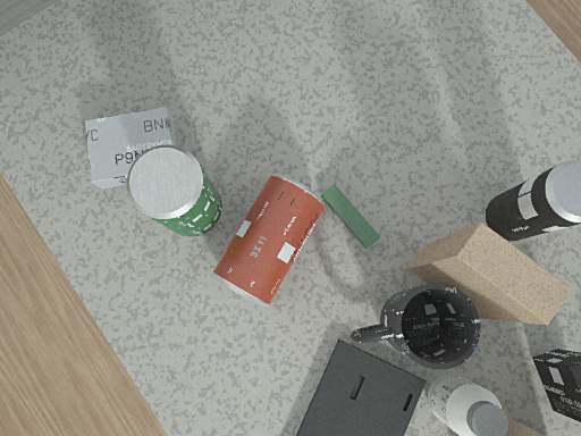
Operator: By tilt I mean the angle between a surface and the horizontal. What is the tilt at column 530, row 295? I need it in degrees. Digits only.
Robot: 0
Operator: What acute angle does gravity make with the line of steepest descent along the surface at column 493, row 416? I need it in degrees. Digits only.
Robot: 90
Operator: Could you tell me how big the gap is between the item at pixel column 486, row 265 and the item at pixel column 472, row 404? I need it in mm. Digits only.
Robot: 62
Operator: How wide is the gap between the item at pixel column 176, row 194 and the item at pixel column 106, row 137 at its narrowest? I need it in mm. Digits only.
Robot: 6
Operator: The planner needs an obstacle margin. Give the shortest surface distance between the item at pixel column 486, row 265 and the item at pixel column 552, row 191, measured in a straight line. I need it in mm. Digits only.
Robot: 52
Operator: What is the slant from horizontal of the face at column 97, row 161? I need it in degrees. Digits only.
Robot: 0
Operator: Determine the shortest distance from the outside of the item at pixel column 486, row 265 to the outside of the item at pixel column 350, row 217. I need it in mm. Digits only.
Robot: 44
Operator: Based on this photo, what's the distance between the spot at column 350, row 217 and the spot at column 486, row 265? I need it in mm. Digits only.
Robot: 175
